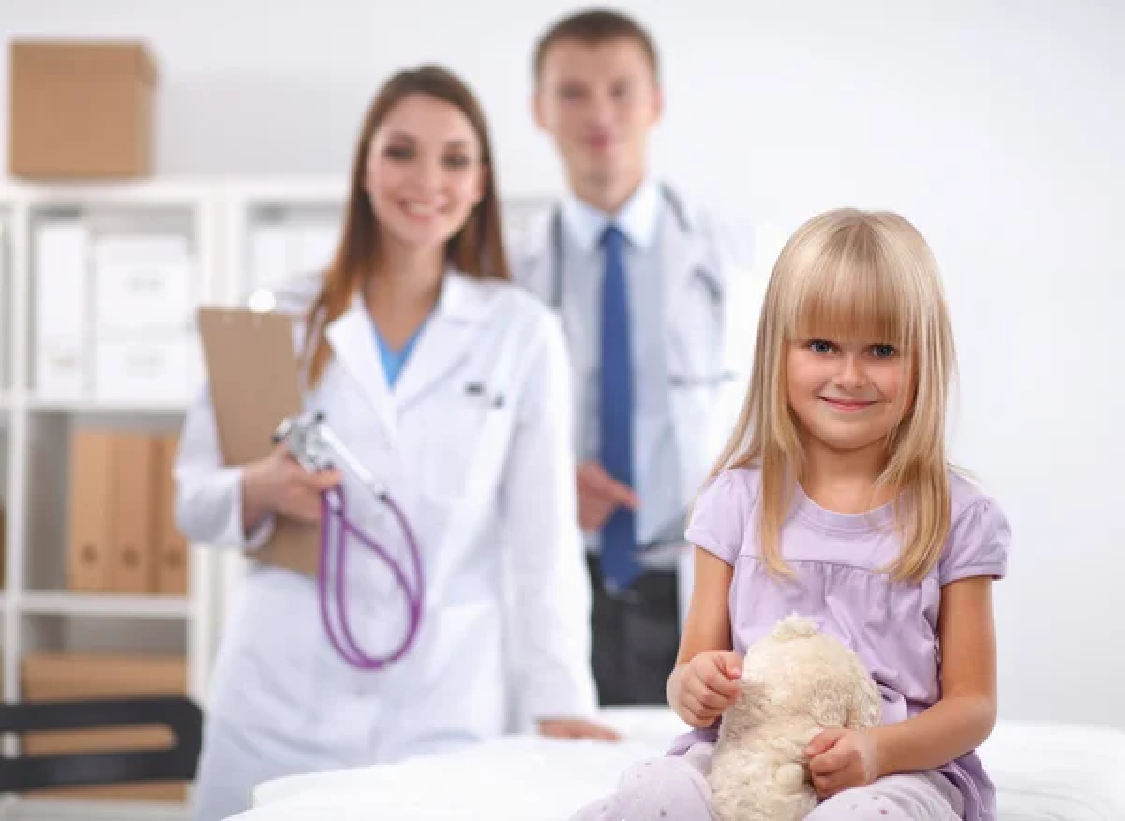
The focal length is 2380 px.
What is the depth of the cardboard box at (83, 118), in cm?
441.4
